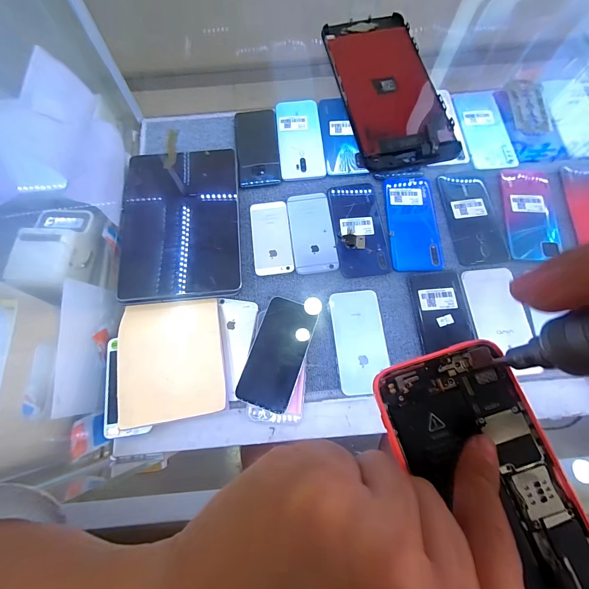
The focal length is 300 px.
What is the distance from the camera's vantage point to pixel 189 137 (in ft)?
1.70

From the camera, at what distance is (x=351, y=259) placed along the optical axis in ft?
1.47

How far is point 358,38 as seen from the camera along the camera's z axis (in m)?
0.20

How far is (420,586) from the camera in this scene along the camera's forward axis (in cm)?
6.1

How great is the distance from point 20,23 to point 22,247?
261mm

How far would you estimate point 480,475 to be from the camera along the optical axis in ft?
0.35

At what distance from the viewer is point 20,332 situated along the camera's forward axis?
30.4 cm

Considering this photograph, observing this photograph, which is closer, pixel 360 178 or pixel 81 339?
pixel 81 339

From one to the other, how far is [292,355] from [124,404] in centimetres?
21.5

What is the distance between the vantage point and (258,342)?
40.1 centimetres

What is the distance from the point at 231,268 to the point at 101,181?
0.23 m

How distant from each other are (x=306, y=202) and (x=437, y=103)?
30.8 cm

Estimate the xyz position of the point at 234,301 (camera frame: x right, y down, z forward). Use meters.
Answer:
(-0.085, 0.010, 0.426)

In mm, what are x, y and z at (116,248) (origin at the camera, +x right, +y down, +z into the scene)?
(-266, -69, 443)

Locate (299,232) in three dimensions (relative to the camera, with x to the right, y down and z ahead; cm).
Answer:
(0.8, -9.6, 46.1)

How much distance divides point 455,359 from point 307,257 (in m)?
0.33

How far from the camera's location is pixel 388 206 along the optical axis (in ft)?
1.54

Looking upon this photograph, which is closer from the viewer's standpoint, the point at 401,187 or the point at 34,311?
the point at 34,311

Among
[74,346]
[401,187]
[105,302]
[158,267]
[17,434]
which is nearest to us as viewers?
[17,434]

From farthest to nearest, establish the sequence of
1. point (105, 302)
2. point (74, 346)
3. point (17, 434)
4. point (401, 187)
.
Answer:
point (401, 187) → point (105, 302) → point (74, 346) → point (17, 434)

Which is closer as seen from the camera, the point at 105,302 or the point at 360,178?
the point at 105,302

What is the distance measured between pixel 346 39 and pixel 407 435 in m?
0.24

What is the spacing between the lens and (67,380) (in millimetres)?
352
